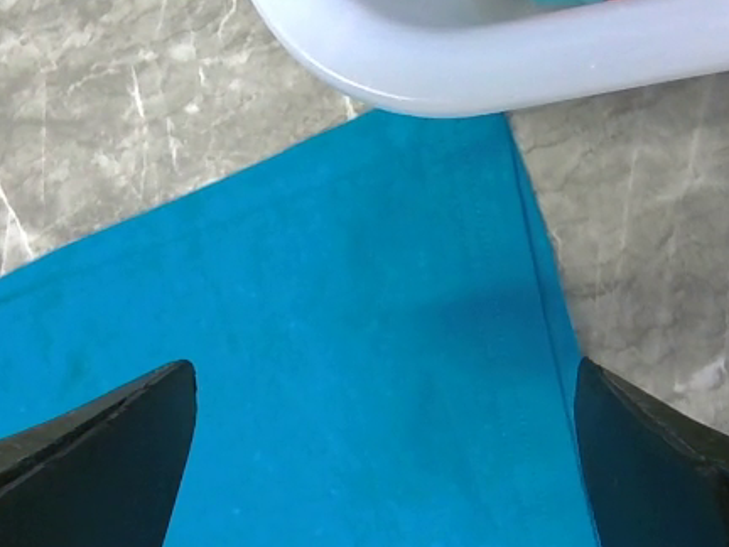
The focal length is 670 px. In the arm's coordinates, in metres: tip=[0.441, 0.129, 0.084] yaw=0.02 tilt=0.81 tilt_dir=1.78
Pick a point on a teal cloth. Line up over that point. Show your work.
Teal cloth: pixel (382, 537)
Spot straight below the gripper: (433, 338)
Error right in the picture ~ -0.017 m
Error up in the picture ~ -0.069 m
Picture right, in the arm's axes = (cos(yaw), sin(yaw)) = (cos(0.02), sin(0.02)) = (1.000, 0.020)
Picture up, in the arm's axes = (-sin(yaw), cos(yaw)) = (-0.020, 1.000)
Move = error right * picture right + error up * picture up = -0.017 * (1.000, 0.020) + (-0.069) * (-0.020, 1.000) = (-0.016, -0.069) m
Goal = tip + move = (0.441, 0.129) + (-0.016, -0.069) = (0.425, 0.060) m
Distance to move = sqrt((-0.016)**2 + (-0.069)**2) = 0.071 m
Lined up before moving (within 0.02 m)? 0.071 >= 0.02, so no
